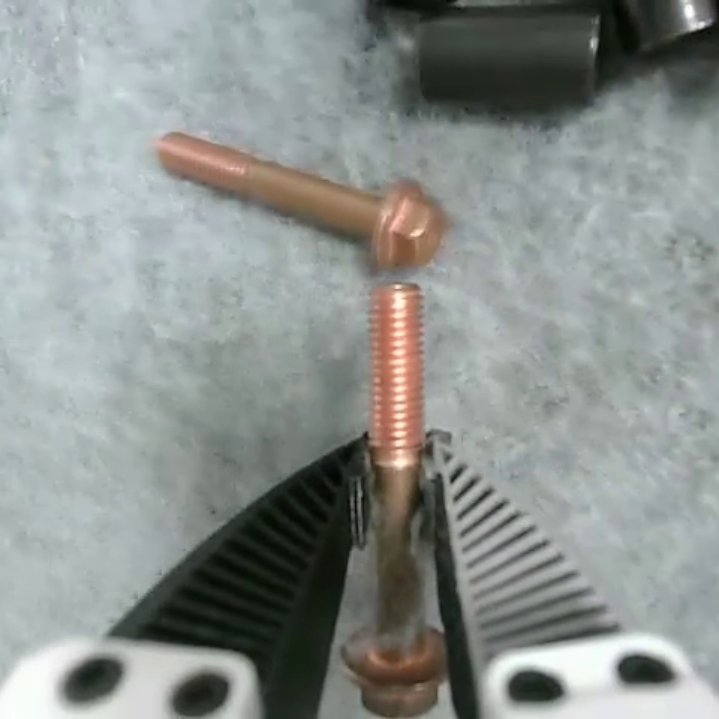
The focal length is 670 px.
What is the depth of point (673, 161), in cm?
13.4
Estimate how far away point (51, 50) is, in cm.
18.5
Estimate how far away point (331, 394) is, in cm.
18.2
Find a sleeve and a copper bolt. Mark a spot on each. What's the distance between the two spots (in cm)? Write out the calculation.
Sleeve: pixel (510, 59), depth ≈ 12.8 cm
Copper bolt: pixel (397, 361), depth ≈ 12.4 cm
Difference in the image plane ≈ 6.1 cm
Depth difference = 12.8 − 12.4 = 0.4 cm
Distance = √(difference in the image plane² + depth difference²) = √(6.1² + 0.4²) = 6.1 cm
